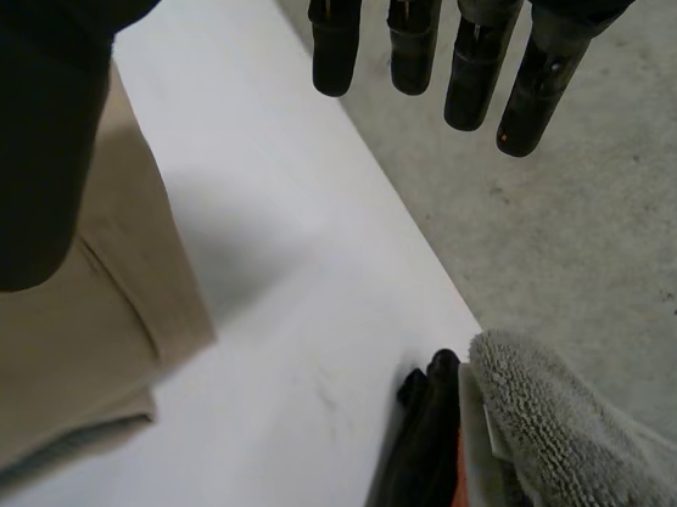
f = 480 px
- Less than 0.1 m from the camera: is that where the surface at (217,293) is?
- No
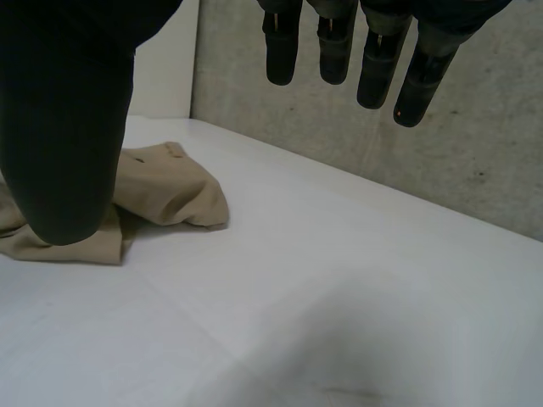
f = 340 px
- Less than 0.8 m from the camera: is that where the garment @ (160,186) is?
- Yes
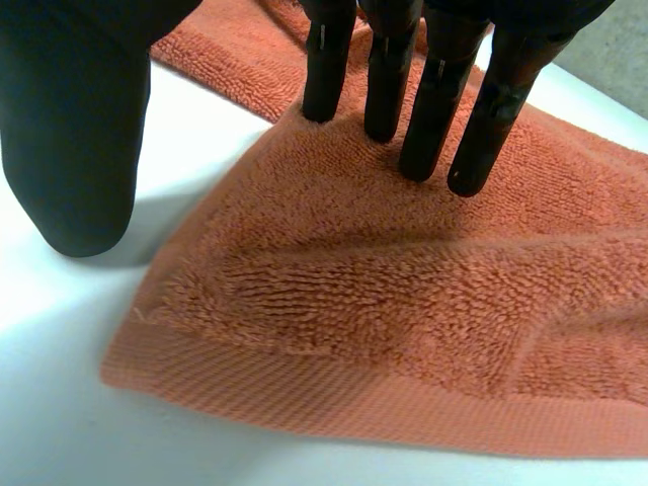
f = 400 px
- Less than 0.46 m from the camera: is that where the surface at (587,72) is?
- No
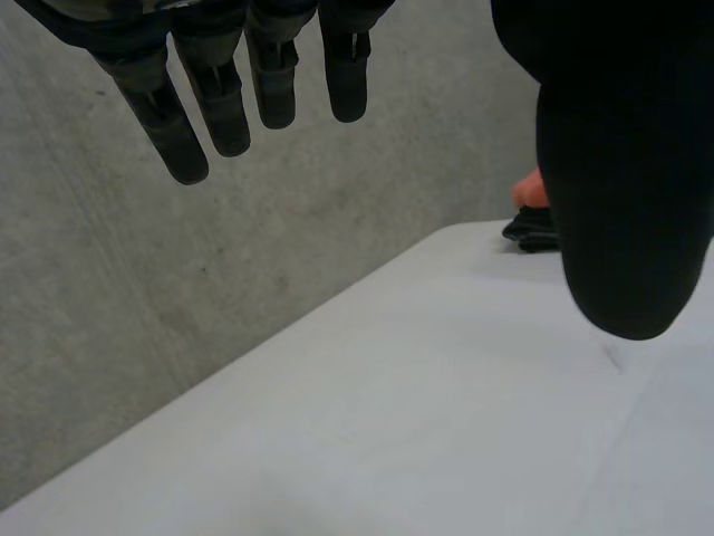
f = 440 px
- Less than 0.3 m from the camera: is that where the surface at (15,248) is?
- No
